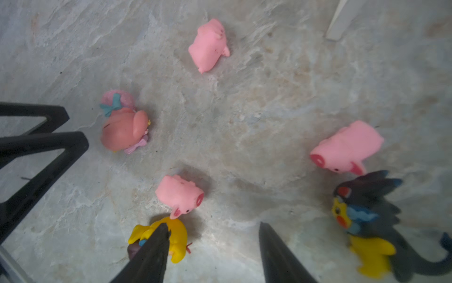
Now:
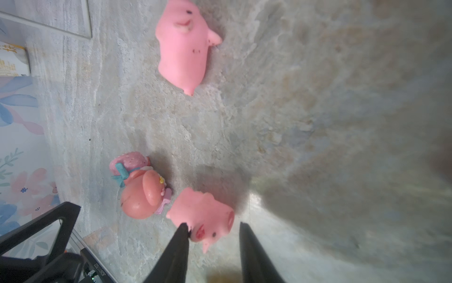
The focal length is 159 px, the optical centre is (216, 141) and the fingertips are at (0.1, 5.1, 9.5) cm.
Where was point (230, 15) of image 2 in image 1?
[238, 46]
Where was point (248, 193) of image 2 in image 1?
[214, 147]
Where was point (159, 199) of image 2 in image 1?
[141, 135]
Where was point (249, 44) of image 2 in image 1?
[243, 65]
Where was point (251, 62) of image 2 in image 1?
[241, 74]
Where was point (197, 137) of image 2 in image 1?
[190, 103]
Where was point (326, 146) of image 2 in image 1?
[264, 127]
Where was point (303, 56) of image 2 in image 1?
[265, 82]
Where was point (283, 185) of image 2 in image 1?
[236, 145]
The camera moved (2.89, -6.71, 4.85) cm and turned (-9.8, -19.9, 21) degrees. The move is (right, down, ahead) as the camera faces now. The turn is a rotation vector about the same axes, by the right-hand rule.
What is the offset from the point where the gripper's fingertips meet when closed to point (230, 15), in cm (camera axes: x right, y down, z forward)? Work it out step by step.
Same point in image 1: (238, 46)
Lens distortion: small, but non-square pixels can throw off triangulation
Estimated depth ≈ 9.9 cm
Right of the camera ≈ 0.9 cm
Down from the camera ≈ -7.4 cm
Offset = (right, down, depth) - fingertips = (0.9, -7.4, 9.9) - (0.1, 5.1, 9.5) = (0.8, -12.5, 0.4) cm
Between the fingers? no
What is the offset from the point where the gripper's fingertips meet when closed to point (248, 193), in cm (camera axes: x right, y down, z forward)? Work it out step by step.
Same point in image 1: (214, 147)
Lens distortion: small
Corrected for the turn = (214, 147) rotated by (9.8, 19.9, -21) degrees = (268, 109)
Parallax in y = 109 - 193 = -84 px
Pixels from centre = 109 - 141 = -32 px
Depth = (focal length * move down - pixels from centre * move ahead) / parallax = (159 * (-6.71) - (-32) * 4.85) / (-84) = (-1066.89 - (-155.2)) / (-84) = -911.69 / (-84) = 10.9 cm
Right of the camera ≈ 2.2 cm
Down from the camera ≈ 3.3 cm
Offset = (right, down, depth) - fingertips = (2.2, 3.3, 10.9) - (0.1, 5.1, 9.5) = (2.1, -1.8, 1.4) cm
Between the fingers? no
